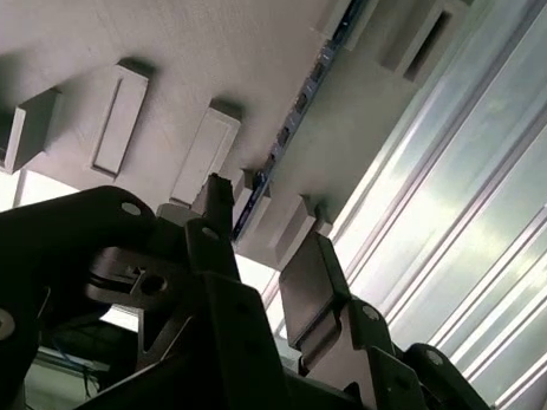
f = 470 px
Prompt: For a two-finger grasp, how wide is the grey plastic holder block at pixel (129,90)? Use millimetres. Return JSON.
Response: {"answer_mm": 15}

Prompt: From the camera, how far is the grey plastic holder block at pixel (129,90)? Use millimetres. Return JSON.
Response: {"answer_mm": 221}

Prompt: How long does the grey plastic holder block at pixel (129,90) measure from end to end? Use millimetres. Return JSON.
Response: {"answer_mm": 53}

